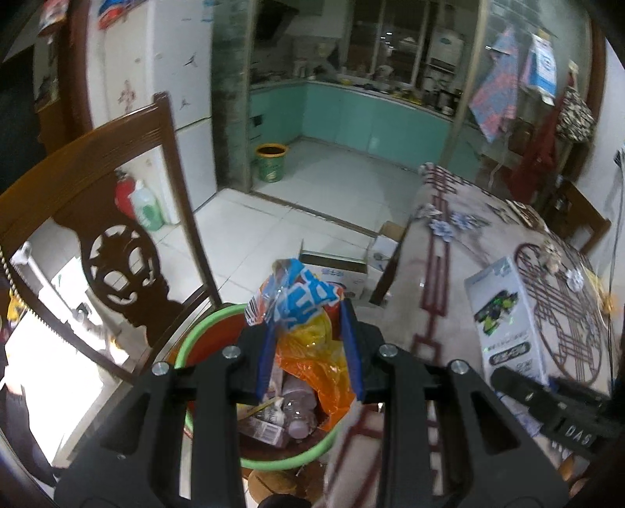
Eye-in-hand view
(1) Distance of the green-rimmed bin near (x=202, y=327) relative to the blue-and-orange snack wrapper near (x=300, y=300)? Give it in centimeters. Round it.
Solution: 26 centimeters
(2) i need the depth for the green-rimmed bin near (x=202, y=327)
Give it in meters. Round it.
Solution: 0.31 meters
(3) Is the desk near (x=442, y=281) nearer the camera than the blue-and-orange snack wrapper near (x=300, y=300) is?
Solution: no
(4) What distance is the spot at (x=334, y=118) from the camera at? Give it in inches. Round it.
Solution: 97 inches
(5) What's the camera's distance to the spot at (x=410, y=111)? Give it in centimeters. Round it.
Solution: 206 centimeters
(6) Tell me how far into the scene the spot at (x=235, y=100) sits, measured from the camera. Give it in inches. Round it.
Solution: 52 inches
